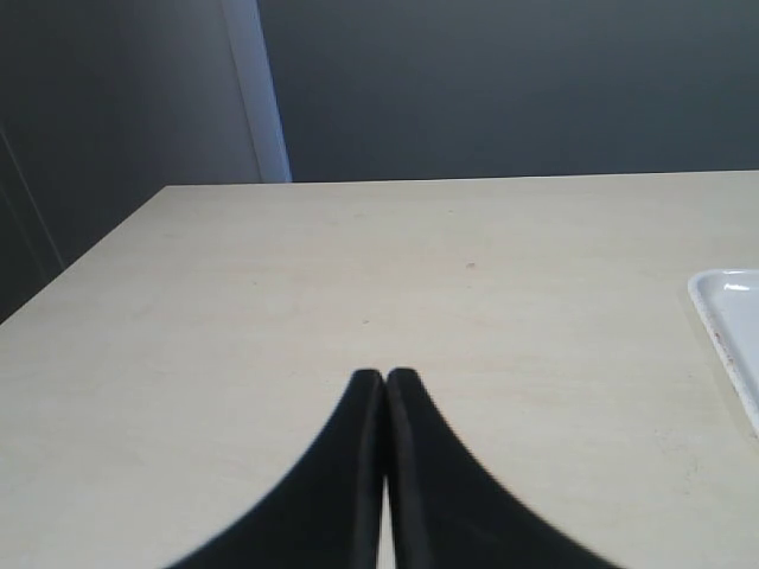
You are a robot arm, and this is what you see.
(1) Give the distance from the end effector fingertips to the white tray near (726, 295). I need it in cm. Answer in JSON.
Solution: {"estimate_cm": 42.5}
